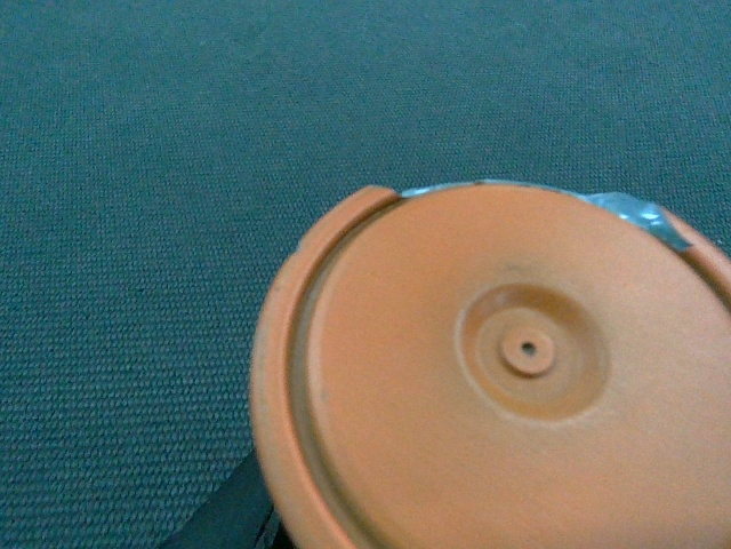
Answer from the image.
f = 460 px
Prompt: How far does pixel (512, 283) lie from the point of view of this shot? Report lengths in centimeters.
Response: 6.6

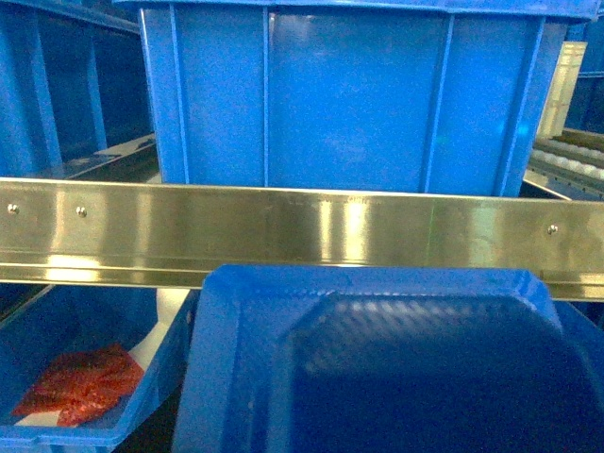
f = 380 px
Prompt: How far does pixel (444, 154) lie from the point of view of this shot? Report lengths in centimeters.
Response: 31.5

